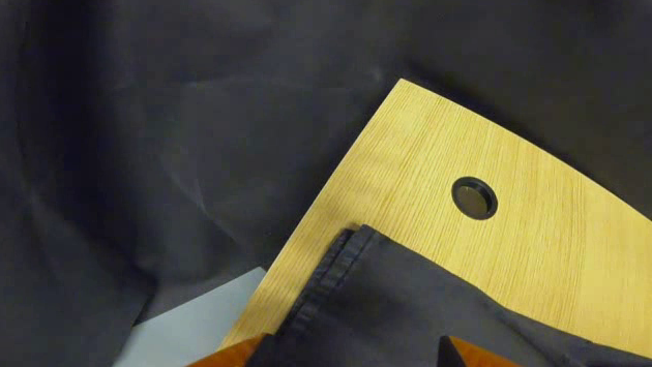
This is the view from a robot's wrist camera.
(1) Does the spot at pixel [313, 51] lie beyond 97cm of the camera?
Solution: no
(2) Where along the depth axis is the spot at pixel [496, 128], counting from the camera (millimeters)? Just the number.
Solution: 408
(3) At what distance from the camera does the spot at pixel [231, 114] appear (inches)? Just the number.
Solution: 19.0
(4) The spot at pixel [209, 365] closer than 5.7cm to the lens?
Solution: no
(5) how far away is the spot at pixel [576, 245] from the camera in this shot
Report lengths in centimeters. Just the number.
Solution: 31.4
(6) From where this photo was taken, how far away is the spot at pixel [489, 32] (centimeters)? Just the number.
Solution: 29.5
